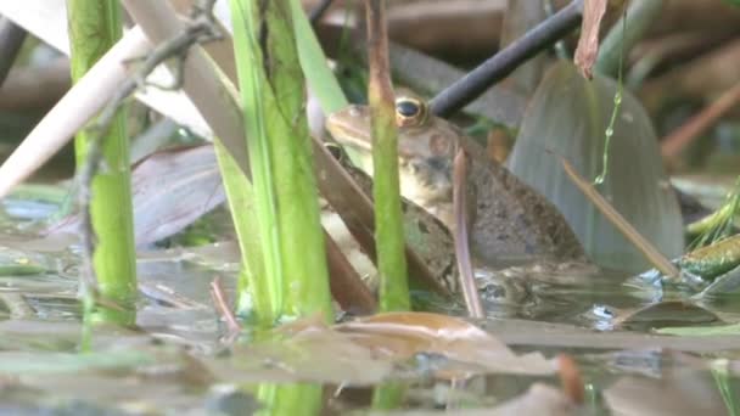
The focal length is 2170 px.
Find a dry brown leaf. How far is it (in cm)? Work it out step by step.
Location: (442, 342)
Opposite edges: (337, 325), (554, 364)
Size in the image = √((554 − 337)² + (364 − 325)²) = 220 px
Actual size ≈ 5.1 cm
Distance = focal length × actual size / size in the image = 2170 × 5.1 / 220 = 50.3 cm
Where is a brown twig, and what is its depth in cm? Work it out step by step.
Location: (463, 237)
Opposite edges: (458, 150), (471, 316)
Size in the image = √((471 − 458)² + (316 − 150)²) = 167 px
Actual size ≈ 4.4 cm
Distance = focal length × actual size / size in the image = 2170 × 4.4 / 167 = 57.2 cm
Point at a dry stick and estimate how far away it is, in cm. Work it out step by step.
Location: (105, 121)
Opposite edges: (83, 291), (202, 13)
Size in the image = √((202 − 83)² + (291 − 13)²) = 302 px
Actual size ≈ 6.5 cm
Distance = focal length × actual size / size in the image = 2170 × 6.5 / 302 = 46.7 cm
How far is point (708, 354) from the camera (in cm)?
53.1
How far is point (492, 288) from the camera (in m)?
0.652
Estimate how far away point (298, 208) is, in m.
0.517
